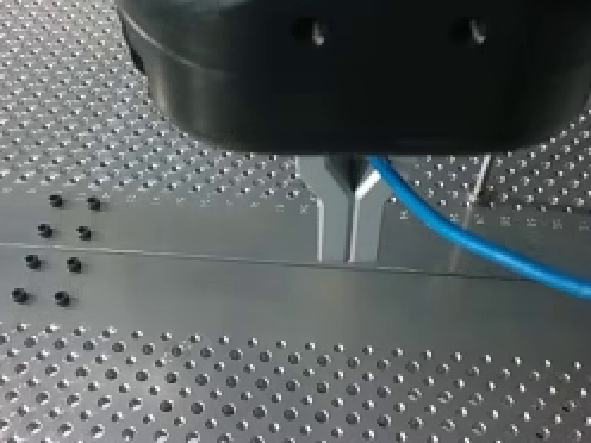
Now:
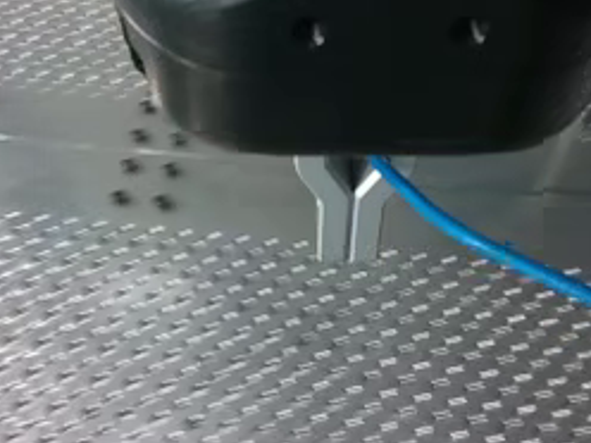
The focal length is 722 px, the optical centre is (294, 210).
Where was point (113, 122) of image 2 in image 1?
[21, 218]
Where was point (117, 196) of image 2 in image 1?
[21, 293]
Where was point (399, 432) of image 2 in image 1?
out of view
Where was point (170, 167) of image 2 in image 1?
[75, 262]
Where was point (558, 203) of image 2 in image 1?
[454, 286]
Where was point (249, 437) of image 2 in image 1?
out of view
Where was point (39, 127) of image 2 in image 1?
out of view
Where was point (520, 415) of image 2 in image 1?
out of view
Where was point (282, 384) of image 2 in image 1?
out of view
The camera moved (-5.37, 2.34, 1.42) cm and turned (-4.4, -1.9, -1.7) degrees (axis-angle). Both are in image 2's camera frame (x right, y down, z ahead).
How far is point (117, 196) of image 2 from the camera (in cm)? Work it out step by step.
In image 1: (21, 293)
Lens distortion: small
Without the rotation = (21, 293) rotated by (4.4, 1.9, 1.7) degrees = (48, 229)
Disparity in x = 48 − 117 = -69 px
Pixels from centre = 48 − 294 = -246 px
Depth = (focal length × move right − pixels from centre × move ahead) ÷ disparity = (722 × (-5.37) − (-246) × 1.42) ÷ (-69) = (-3877.14 − (-349.32)) ÷ (-69) = -3527.82 ÷ (-69) = 51.1 cm
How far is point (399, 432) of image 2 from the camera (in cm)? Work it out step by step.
In image 1: out of view, so can't triangulate
Depth ≈ 41.5 cm
